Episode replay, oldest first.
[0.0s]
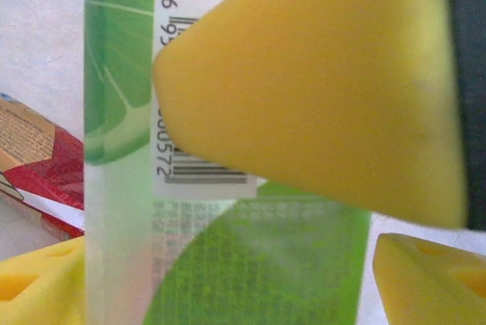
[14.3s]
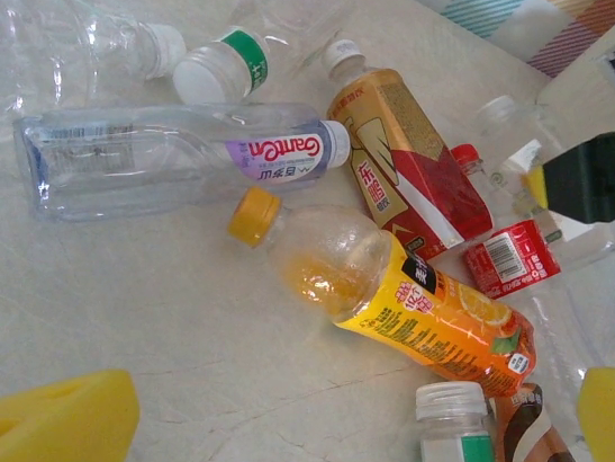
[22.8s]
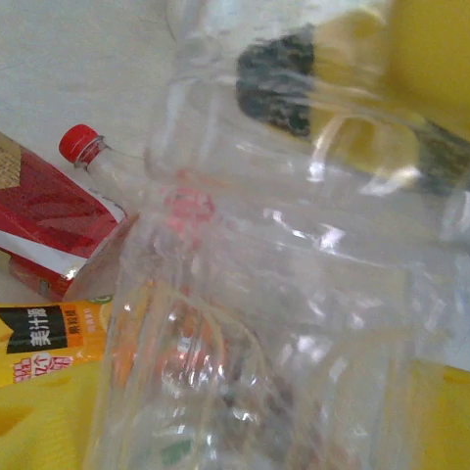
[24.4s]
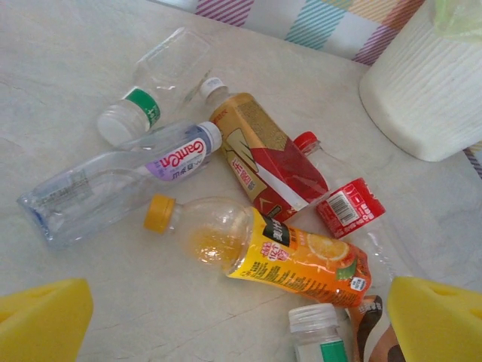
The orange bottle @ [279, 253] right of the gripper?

yes

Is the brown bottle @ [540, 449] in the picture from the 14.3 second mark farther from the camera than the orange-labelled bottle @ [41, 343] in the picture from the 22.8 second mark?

yes

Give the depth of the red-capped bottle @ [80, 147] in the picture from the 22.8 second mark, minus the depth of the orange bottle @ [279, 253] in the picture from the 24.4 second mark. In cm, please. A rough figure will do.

4 centimetres

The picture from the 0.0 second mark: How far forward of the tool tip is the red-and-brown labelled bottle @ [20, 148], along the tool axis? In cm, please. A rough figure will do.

15 centimetres

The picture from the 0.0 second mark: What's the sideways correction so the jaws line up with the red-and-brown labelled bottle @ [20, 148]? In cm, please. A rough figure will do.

left 16 centimetres

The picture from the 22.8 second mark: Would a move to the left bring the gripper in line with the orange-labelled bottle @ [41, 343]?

yes

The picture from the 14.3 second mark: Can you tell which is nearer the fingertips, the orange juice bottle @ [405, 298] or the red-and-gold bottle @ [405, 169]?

the orange juice bottle

